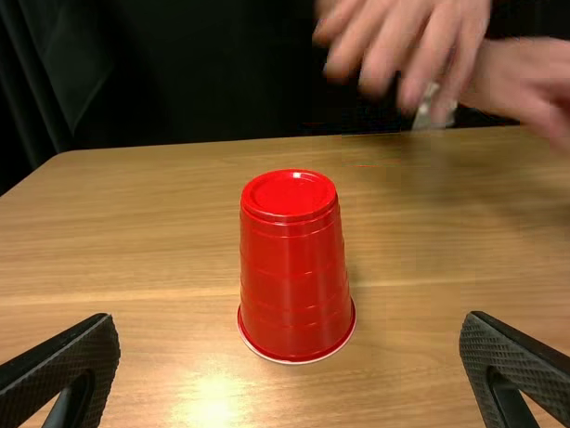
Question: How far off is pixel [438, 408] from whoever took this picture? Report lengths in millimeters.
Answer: 224 mm.

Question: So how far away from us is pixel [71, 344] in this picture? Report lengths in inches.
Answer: Somewhere near 3 in.

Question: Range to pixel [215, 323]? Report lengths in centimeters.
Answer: About 29 cm.

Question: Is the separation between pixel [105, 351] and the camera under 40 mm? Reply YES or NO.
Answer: NO.

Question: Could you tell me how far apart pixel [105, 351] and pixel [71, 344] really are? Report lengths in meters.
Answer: I get 0.01 m.

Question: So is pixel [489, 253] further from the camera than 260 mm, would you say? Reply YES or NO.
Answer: YES.

